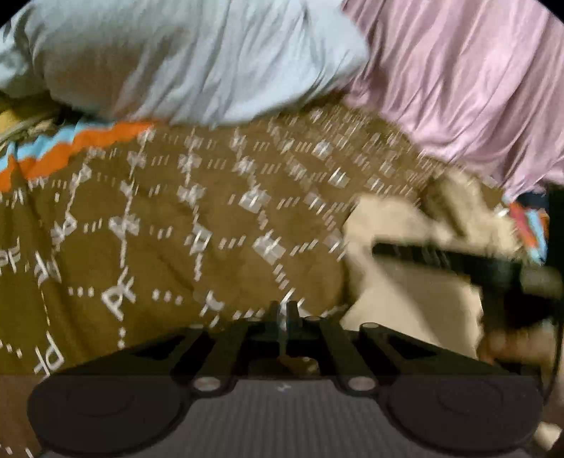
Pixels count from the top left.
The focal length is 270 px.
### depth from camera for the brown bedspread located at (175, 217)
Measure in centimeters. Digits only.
24

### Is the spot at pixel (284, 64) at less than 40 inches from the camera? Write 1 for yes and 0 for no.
1

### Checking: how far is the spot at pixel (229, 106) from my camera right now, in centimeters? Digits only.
42

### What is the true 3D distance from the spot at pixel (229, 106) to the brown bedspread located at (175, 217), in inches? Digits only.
11

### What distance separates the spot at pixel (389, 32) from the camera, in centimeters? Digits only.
76

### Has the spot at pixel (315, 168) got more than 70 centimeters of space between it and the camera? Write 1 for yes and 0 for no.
0

